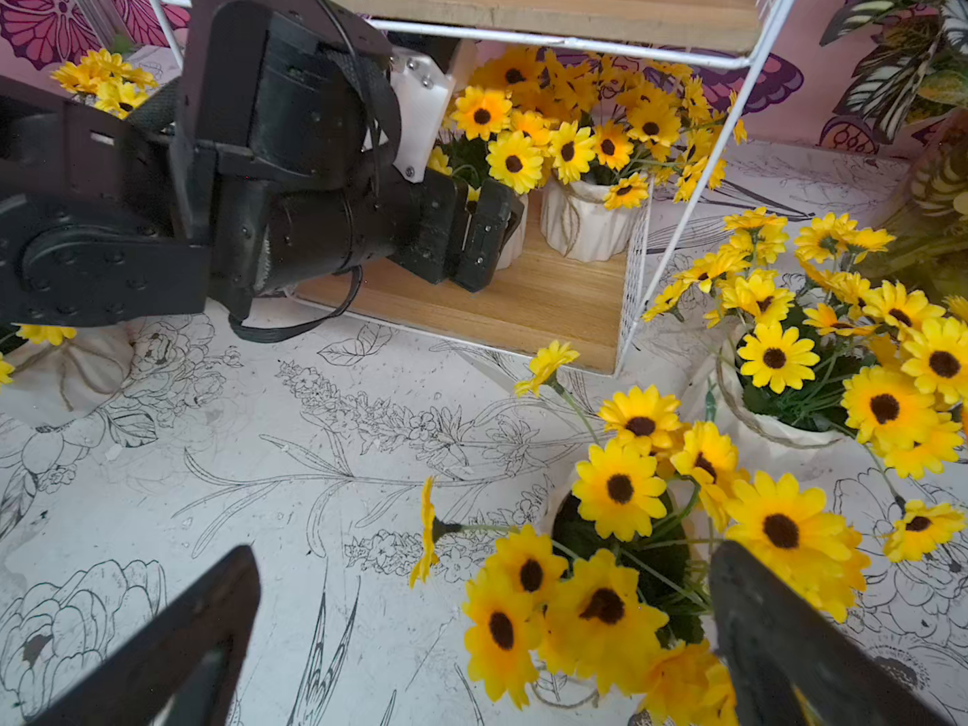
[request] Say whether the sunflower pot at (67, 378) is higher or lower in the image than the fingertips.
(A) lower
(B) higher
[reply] (B)
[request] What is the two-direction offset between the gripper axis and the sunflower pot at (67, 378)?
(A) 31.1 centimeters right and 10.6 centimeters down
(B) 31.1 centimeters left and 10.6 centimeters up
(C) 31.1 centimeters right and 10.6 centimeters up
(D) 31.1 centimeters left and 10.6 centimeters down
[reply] (D)
